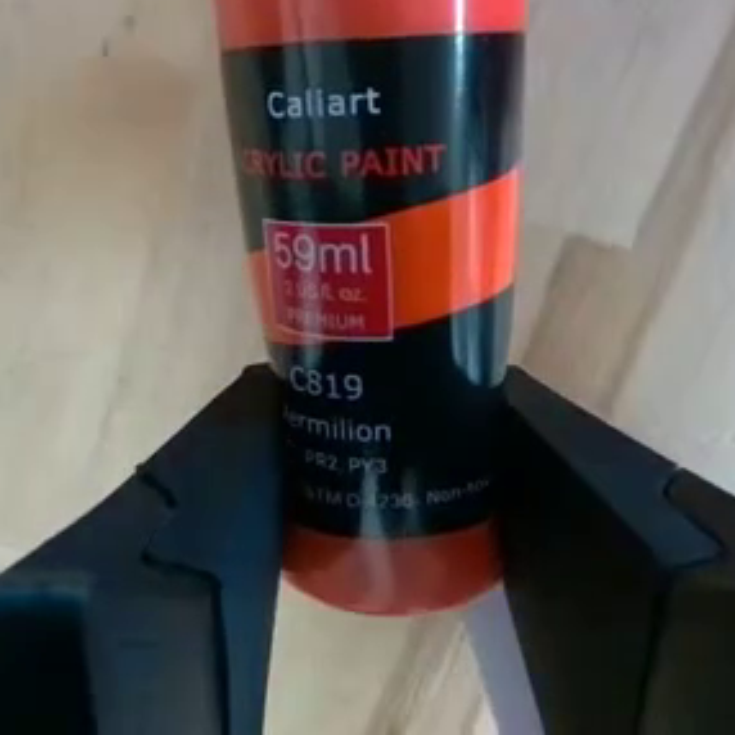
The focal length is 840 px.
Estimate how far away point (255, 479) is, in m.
0.07
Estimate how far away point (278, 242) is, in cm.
8.6
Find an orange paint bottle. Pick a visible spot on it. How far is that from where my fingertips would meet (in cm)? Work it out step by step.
Where the fingertips would meet: at (400, 410), depth ≈ 10.9 cm
Orange paint bottle: at (371, 196), depth ≈ 8.0 cm
Forward = object depth - fingertip depth = 8.0 - 10.9 = -2.9 cm
Right of the fingertips ≈ -0.6 cm
Down from the fingertips ≈ -2.5 cm
Total distance = √(forward² + right² + down²) = √((-2.9)² + (-0.6)² + (-2.5)²) = 3.9 cm
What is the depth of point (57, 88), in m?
0.14
